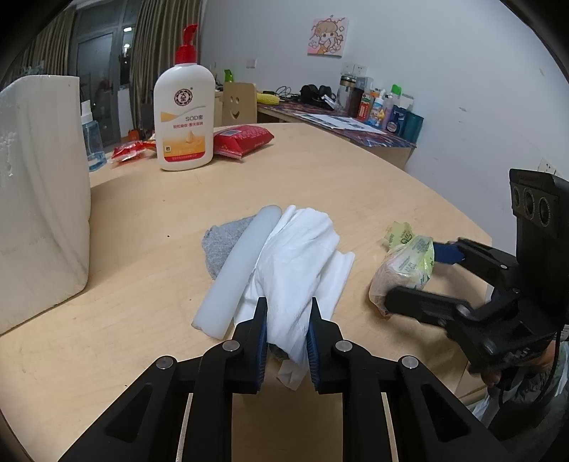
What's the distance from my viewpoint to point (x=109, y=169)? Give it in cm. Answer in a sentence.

Measured from the camera, point (x=109, y=169) is 25.3 cm away.

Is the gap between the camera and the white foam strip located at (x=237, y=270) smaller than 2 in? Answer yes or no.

no

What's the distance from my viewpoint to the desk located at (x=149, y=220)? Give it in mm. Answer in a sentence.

From the viewpoint of this photo, the desk located at (x=149, y=220) is 181 mm away.

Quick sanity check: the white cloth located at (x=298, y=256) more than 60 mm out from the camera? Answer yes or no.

yes

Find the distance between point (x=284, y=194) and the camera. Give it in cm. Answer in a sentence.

The depth of point (x=284, y=194) is 24.6 cm.

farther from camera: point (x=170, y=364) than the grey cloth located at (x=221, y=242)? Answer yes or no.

no

